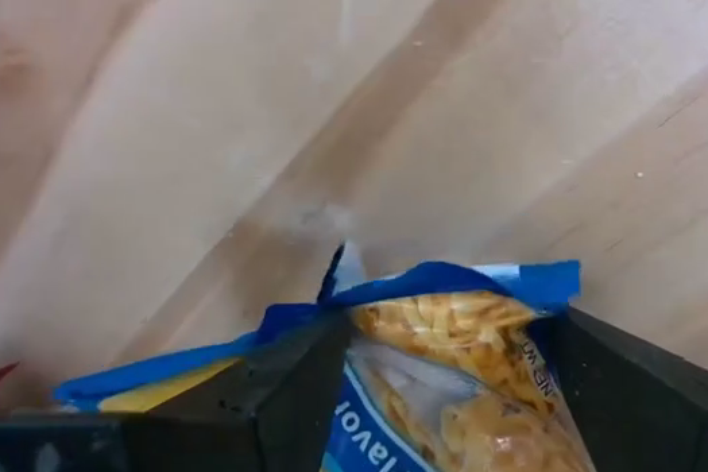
- Please say distance from gripper finger tip until the blue-edged Maruchan packet. (in cm)
= 2.2
